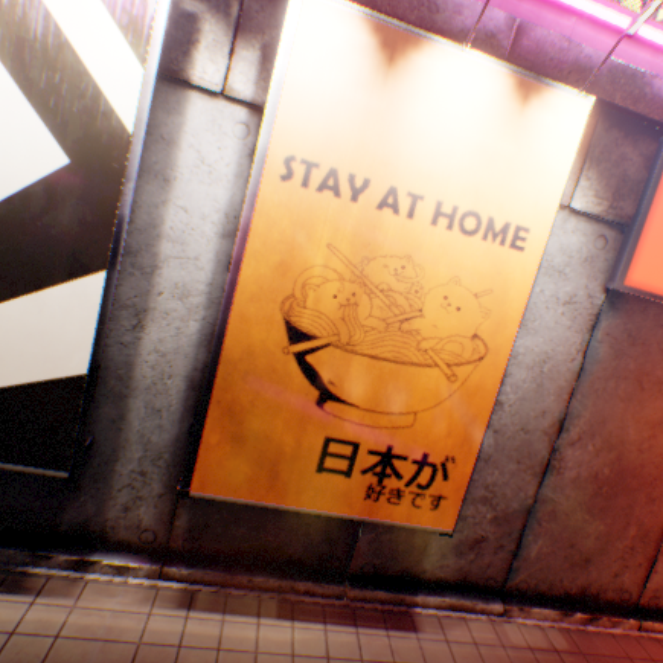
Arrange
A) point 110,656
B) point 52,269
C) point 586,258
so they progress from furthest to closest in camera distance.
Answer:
point 586,258 > point 110,656 > point 52,269

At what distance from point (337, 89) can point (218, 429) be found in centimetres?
307

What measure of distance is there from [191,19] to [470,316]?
11.8 ft

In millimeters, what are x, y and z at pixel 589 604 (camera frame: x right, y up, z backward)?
(3397, -3574, -6163)

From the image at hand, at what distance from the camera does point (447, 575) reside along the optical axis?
19.2 ft

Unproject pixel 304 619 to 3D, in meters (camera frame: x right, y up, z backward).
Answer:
(-0.26, -3.01, -5.22)

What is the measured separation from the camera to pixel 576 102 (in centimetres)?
409

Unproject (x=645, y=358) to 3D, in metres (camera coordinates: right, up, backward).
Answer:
(3.73, -0.32, -5.44)

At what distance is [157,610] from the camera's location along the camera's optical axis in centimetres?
497

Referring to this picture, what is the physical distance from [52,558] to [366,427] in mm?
3427

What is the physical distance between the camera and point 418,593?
5.74 metres

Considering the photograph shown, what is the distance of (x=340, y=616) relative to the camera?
5.36 m

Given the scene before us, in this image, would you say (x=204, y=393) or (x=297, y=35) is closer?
(x=297, y=35)

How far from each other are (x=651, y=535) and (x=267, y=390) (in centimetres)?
543

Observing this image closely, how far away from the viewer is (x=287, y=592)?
5.54 metres

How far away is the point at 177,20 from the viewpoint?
430 centimetres

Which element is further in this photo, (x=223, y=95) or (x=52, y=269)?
(x=223, y=95)

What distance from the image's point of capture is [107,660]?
4.37 m

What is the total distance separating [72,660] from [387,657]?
284cm

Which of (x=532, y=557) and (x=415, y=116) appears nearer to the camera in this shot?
(x=415, y=116)

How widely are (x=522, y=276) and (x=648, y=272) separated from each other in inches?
72.2

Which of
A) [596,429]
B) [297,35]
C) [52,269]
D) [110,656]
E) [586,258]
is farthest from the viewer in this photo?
[596,429]

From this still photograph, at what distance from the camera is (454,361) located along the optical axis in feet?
14.9
